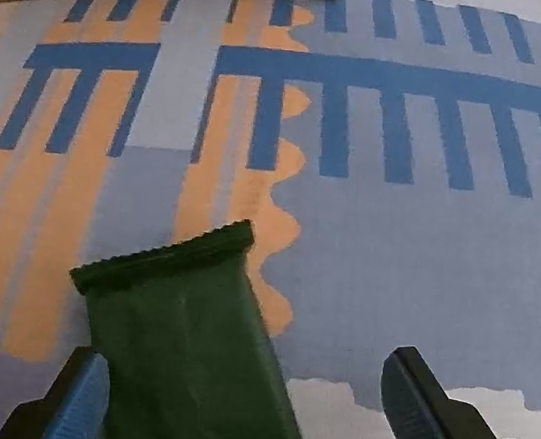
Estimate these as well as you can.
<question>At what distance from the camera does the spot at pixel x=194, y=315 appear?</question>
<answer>It's about 12.4 cm away.</answer>
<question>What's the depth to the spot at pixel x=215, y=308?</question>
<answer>That's 12.6 cm.</answer>
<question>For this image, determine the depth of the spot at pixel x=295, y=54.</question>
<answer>19.3 cm from the camera.</answer>
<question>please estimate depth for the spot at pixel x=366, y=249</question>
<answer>Roughly 14.8 cm.</answer>
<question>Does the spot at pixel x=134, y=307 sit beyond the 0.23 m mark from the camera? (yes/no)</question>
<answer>no</answer>
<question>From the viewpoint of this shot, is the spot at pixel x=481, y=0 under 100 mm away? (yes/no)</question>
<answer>no</answer>
